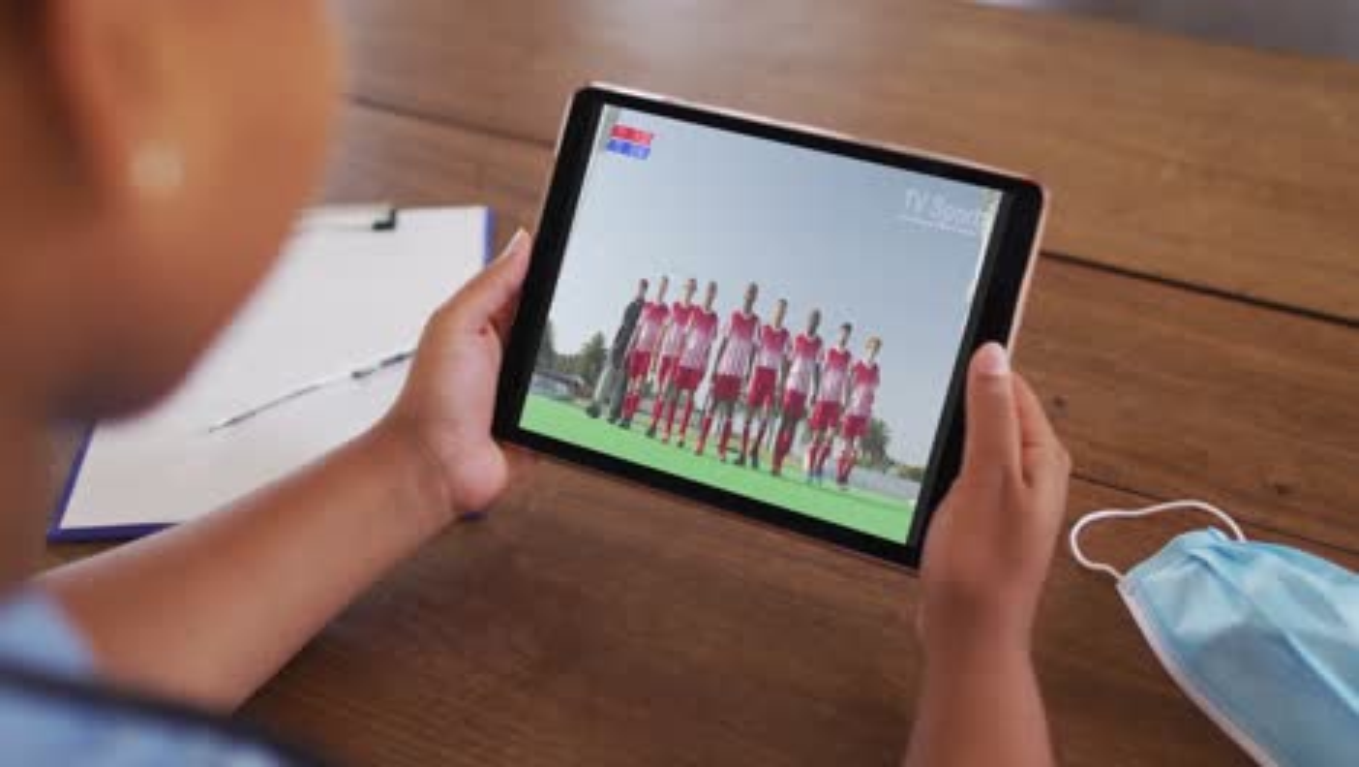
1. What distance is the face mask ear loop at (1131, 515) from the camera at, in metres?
I'd estimate 0.995 metres.
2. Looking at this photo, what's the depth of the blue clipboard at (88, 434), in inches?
Roughly 41.7 inches.
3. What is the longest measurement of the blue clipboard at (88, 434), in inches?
11.3 inches.
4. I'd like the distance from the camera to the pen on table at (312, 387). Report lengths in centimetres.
That's 108.7 centimetres.
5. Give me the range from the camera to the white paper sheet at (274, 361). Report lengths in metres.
Around 1.105 metres.
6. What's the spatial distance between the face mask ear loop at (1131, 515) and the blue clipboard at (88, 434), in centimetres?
About 56.1 centimetres apart.
